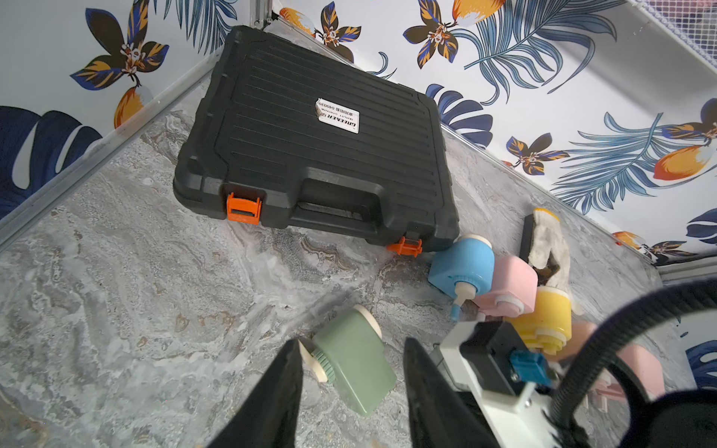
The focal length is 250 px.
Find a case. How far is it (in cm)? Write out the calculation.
Position in the image: (314, 146)
Edge pixels: (197, 110), (453, 201)
Size in pixels = sqrt((453 - 197)^2 + (201 - 110)^2) = 272 px
Real size ≈ 35.1 cm
Distance from the camera = focal length * real size / size in pixels = 250 * 35.1 / 272 = 32.3 cm
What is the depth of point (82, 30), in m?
0.268
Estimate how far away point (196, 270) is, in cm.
28.8
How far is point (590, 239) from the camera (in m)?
0.612
